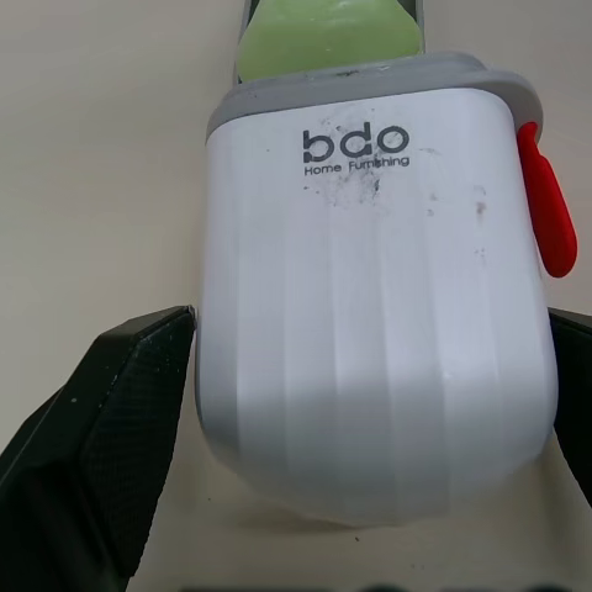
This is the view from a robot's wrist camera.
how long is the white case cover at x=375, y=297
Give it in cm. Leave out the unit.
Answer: 8.4
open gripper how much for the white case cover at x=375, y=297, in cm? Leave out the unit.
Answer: 5.7
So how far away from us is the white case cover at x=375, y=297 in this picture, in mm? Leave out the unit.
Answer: 76
